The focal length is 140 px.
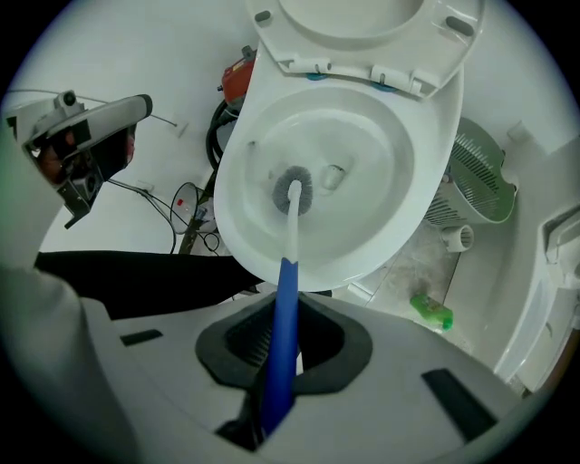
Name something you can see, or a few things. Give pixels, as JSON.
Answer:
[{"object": "toilet brush", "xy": [292, 191]}, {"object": "blue handle", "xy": [283, 336]}]

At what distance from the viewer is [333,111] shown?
9.96 inches

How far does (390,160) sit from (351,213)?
13.4 cm

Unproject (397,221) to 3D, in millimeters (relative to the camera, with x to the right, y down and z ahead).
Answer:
(140, -9, 152)

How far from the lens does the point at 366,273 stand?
0.517ft

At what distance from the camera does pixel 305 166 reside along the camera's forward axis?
381mm

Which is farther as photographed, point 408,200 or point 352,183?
point 352,183

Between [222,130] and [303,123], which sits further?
[222,130]

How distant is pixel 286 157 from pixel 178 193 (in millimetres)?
582

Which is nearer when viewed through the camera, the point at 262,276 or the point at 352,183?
the point at 262,276

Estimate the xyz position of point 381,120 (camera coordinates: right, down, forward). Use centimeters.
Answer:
(17.9, -21.0, 19.4)

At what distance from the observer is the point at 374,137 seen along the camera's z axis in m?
0.230

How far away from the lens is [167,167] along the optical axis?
1.646 feet

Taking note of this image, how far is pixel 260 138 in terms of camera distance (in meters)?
0.295

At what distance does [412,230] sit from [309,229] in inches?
7.97

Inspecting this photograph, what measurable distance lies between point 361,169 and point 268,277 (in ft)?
1.066

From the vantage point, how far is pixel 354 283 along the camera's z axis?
1.699 ft

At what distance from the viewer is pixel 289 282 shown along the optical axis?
0.099 m
